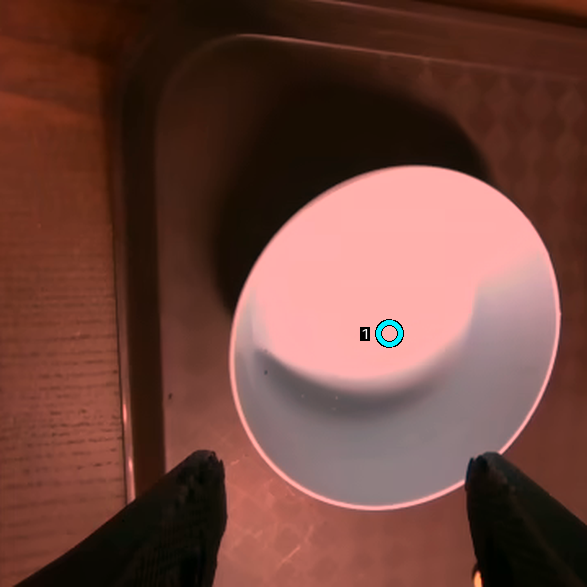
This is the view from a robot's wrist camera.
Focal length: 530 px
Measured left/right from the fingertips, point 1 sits 19 millimeters to the right.
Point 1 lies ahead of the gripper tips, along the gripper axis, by 124 millimeters.
